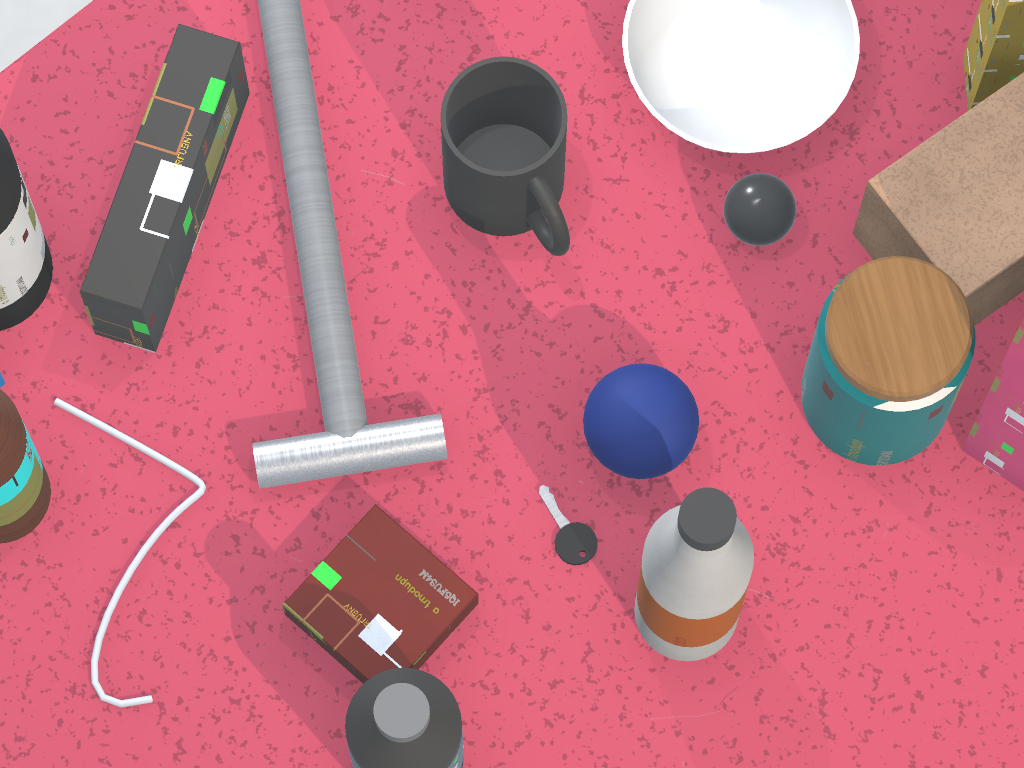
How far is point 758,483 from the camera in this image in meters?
2.185

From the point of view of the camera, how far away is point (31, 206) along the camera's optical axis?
2.121 m

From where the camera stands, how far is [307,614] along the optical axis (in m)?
2.134

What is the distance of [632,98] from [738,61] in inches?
2.65

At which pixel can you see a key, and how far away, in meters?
[570, 534], 2.172 meters

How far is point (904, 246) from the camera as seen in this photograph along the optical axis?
2147 millimetres

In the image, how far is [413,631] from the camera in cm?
213.2

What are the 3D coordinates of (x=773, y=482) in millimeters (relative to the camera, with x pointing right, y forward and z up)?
(152, 2185, -57)

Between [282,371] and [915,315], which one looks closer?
[915,315]

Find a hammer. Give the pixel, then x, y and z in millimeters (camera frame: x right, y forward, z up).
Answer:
[324,291], at (-109, 2189, 54)

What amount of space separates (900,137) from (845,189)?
47 mm

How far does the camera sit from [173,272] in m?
2.181

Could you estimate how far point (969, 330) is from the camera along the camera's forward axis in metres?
2.058

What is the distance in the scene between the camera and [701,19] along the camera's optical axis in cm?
225.7

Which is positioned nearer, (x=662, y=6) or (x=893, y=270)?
(x=893, y=270)

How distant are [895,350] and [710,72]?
0.893 ft

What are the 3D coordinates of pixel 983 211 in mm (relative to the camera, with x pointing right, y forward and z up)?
(267, 2126, 98)

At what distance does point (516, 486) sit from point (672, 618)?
6.59 inches
